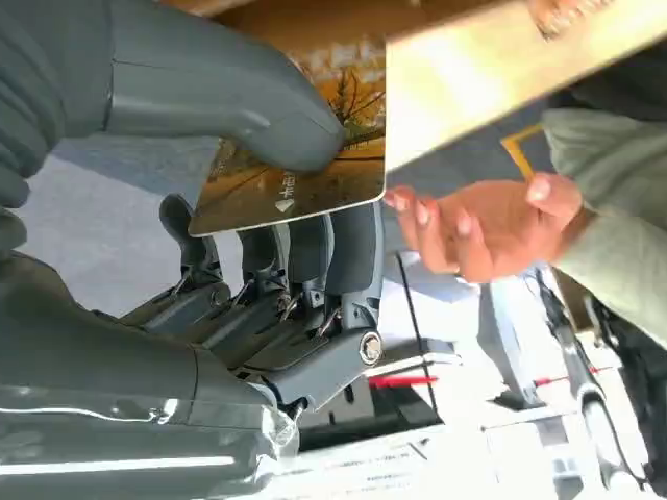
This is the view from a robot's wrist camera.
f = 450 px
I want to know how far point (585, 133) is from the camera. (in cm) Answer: 70.7 cm
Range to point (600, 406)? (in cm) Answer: 159.7 cm
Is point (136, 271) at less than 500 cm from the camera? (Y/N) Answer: Y
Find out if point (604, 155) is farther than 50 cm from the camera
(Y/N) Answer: Y
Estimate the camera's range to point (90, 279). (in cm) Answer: 248.1 cm
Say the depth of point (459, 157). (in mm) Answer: 2089 mm
